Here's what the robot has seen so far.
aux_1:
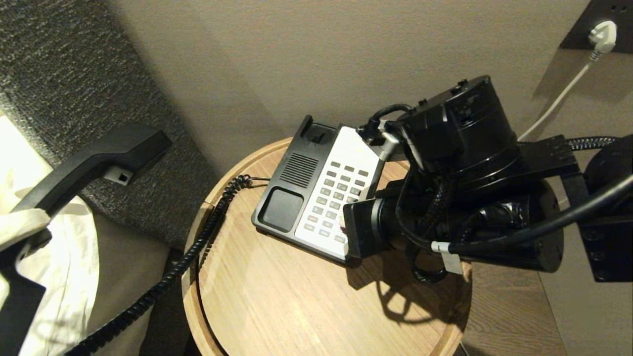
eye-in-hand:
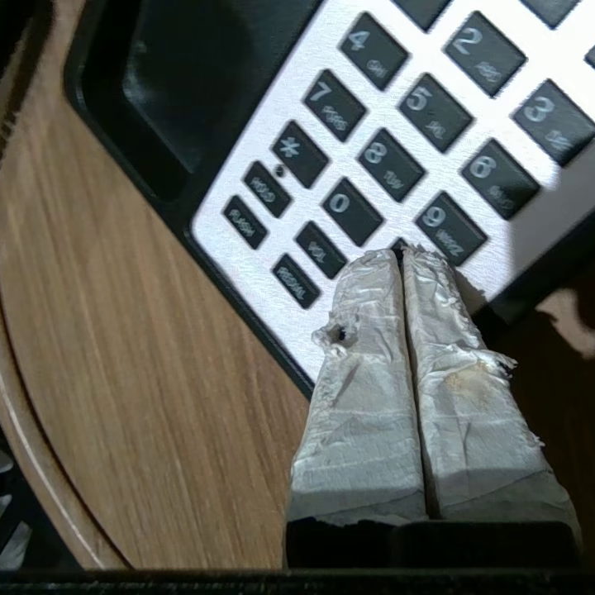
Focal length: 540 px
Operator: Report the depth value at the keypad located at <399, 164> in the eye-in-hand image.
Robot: 0.114m, roughly.
